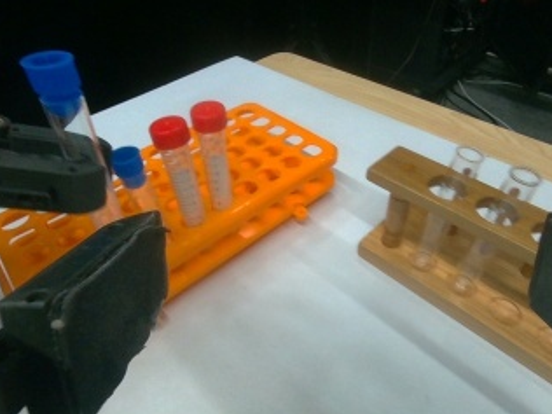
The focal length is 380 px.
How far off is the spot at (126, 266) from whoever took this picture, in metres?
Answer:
About 0.07 metres
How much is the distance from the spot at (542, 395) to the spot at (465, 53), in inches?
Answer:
About 74 inches
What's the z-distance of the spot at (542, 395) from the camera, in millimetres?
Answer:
About 203 millimetres
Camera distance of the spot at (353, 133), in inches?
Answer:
About 16 inches
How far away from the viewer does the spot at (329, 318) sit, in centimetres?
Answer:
About 25 centimetres
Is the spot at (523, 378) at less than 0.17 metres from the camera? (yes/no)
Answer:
No
